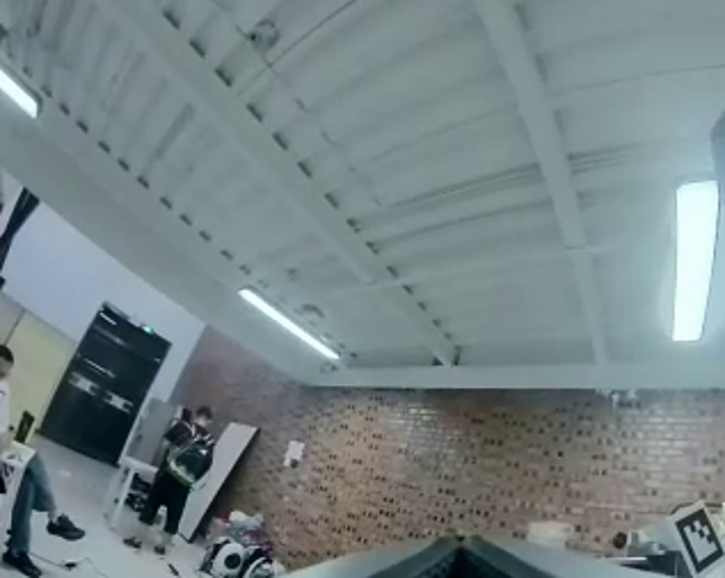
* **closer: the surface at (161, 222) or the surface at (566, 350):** the surface at (566, 350)
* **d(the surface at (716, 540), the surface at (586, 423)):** 2.60 meters
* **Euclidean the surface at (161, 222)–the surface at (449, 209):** 2.73 meters
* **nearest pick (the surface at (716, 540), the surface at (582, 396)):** the surface at (716, 540)
